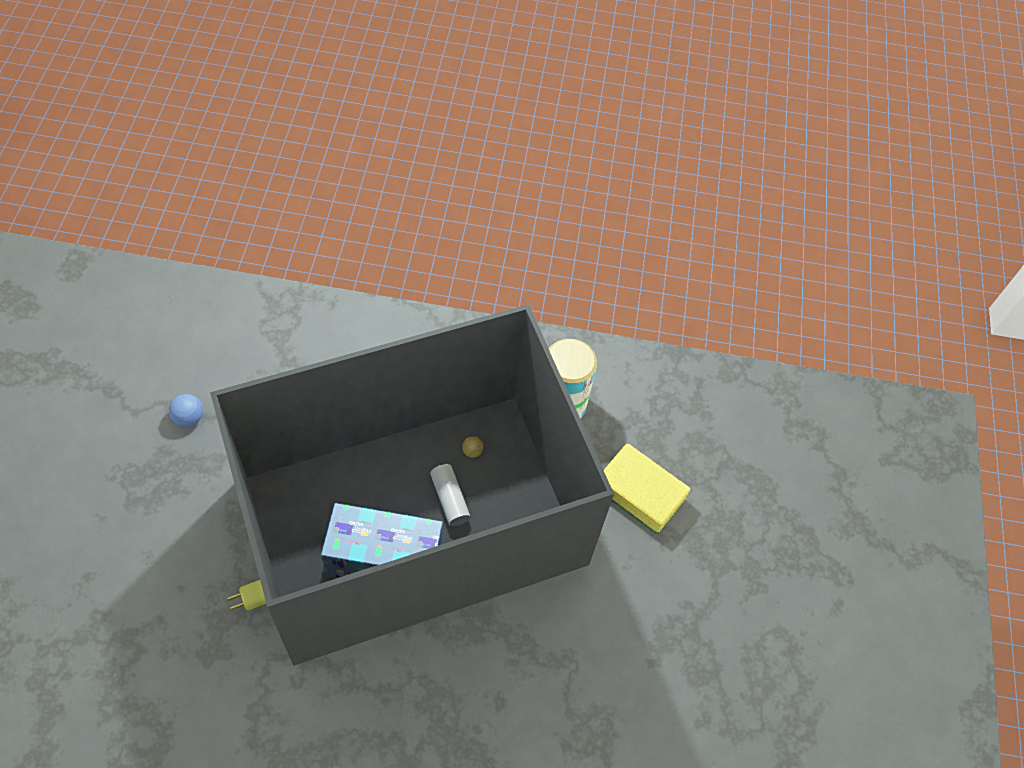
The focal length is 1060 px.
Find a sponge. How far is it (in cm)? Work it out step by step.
Pixel: (644, 488)
Edges: (609, 464), (674, 512)
Apparent span = √((674 − 609)² + (512 − 464)²) = 81 px
True span ≈ 10.3 cm
Depth = focal length × true span ÷ apparent span = 1060 × 10.3 ÷ 81 = 134.8 cm
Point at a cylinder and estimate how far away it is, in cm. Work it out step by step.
Pixel: (450, 495)
Edges: (439, 466), (460, 523)
Apparent span = √((460 − 439)² + (523 − 466)²) = 61 px
True span ≈ 8.0 cm
Depth = focal length × true span ÷ apparent span = 1060 × 8.0 ÷ 61 = 139.0 cm
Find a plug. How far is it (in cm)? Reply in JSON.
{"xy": [250, 596], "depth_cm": 126.4}
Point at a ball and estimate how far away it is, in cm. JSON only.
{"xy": [472, 446], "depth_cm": 137.1}
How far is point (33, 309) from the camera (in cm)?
146.9
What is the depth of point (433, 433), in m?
1.407
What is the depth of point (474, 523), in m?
1.346
